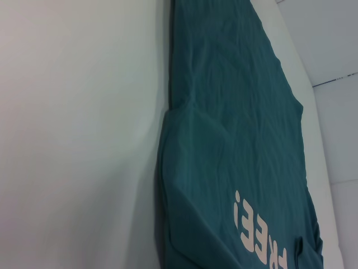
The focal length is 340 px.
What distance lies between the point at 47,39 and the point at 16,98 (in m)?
0.046

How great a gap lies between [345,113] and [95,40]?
1036mm

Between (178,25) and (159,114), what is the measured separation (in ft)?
0.360

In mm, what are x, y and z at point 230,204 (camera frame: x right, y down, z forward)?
(57, 71, 355)

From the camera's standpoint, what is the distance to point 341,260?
0.855 metres

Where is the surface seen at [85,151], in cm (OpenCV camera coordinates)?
(-5.2, 0.8, 20.1)

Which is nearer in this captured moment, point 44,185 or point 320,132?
point 44,185

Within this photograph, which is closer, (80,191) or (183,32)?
(80,191)

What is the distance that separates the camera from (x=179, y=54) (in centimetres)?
32.6

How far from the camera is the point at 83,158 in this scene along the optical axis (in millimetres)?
198

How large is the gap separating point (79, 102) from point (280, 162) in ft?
1.440

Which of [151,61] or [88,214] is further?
[151,61]

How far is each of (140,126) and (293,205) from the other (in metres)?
0.404

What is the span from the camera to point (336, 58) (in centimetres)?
108.6

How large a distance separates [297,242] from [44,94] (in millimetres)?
478

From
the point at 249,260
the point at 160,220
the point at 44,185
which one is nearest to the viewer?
the point at 44,185

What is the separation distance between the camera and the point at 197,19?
1.336 ft

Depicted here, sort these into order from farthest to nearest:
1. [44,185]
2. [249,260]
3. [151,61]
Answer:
[249,260] → [151,61] → [44,185]

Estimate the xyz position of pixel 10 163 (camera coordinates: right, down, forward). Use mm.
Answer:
(-76, 12, 159)

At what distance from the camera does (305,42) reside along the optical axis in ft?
3.449

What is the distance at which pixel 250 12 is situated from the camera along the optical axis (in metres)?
0.653

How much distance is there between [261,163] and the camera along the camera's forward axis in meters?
0.482

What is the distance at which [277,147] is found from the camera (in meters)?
0.581
